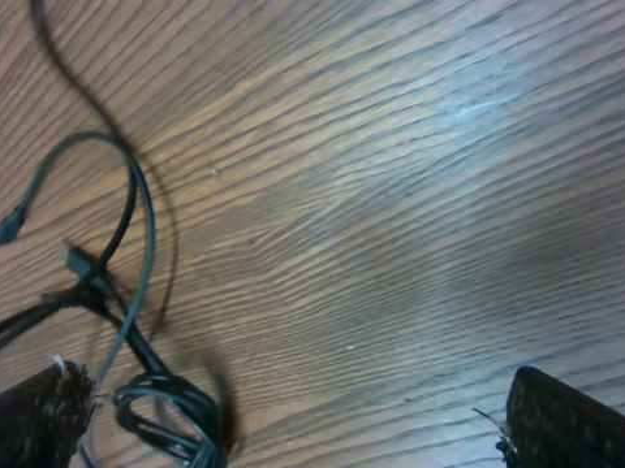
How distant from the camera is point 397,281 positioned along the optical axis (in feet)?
0.643

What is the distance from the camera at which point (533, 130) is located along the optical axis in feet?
0.540

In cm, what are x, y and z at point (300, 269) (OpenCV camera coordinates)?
(-0.6, 1.8, 21.5)

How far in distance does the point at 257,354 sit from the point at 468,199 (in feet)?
0.452

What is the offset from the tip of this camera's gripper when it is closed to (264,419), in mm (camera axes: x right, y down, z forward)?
(-25, 71, 146)

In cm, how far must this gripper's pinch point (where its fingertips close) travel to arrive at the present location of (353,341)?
11.9

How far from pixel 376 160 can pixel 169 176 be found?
0.388ft

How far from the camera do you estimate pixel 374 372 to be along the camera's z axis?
0.209 metres

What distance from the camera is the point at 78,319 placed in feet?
0.944

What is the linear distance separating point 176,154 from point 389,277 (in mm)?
133

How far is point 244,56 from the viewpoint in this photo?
0.674 feet

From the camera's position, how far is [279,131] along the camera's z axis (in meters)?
0.205

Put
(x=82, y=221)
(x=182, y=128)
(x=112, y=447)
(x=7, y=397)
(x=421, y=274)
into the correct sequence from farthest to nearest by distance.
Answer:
(x=112, y=447) > (x=82, y=221) > (x=182, y=128) > (x=421, y=274) > (x=7, y=397)

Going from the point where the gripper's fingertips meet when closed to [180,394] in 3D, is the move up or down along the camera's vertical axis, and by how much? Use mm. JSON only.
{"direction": "down", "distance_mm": 53}

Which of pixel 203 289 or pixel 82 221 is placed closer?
pixel 203 289

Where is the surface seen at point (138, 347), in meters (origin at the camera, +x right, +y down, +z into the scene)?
(-0.109, 0.071, 0.262)

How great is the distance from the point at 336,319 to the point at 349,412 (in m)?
0.051

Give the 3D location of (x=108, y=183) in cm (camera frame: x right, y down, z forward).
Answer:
(-12.5, -3.1, 25.5)

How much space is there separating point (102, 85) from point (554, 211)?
24.4 cm

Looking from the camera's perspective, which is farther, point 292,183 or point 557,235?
point 292,183

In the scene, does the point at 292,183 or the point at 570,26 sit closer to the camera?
the point at 570,26

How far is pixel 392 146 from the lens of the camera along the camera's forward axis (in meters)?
0.186

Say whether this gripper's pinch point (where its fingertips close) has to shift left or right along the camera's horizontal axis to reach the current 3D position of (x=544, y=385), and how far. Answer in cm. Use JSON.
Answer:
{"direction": "right", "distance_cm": 4.8}

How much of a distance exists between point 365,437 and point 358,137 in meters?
0.151

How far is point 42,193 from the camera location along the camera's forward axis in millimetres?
280

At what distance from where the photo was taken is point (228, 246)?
229mm

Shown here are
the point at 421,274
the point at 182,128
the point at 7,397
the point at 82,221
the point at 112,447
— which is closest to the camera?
the point at 7,397
